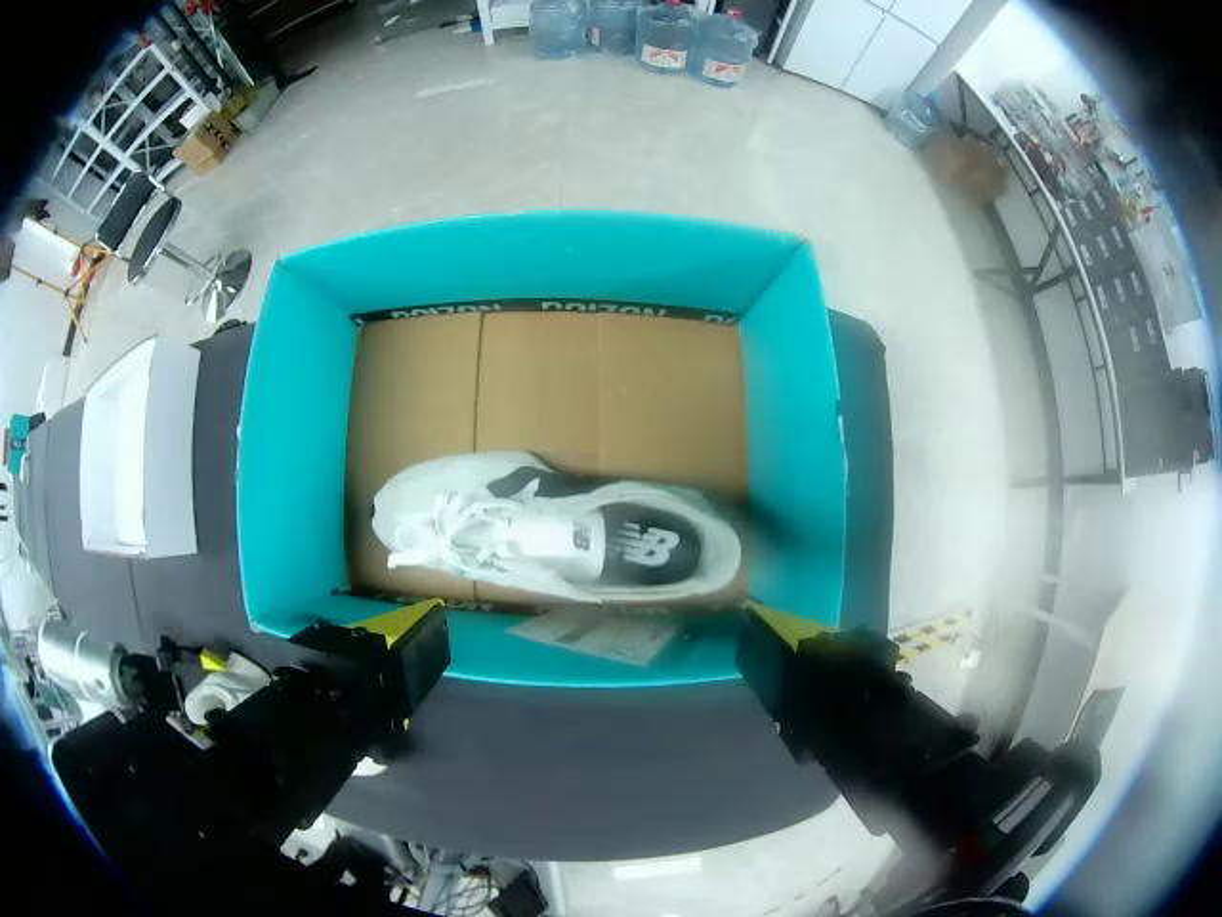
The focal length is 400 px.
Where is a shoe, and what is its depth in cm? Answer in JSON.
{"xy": [489, 516], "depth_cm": 25.9}
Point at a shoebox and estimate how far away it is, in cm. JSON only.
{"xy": [617, 344], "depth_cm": 36.2}
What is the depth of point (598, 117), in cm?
38.7
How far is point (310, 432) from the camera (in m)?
0.28
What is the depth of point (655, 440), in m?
0.36
